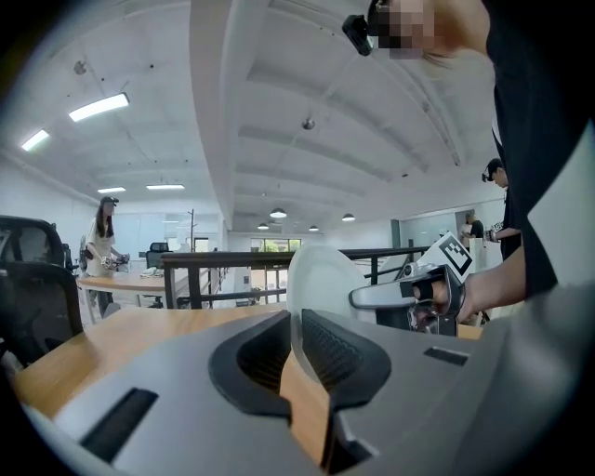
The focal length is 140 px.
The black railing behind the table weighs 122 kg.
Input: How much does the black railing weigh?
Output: The black railing weighs 122 kg.
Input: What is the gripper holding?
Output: A thin, rounded, whitish object
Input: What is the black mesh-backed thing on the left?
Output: It is an office chair.
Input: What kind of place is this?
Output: It is a bright, open office with a white ceiling and wooden tables.
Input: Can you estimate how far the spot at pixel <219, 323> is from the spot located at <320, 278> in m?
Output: 0.524m.
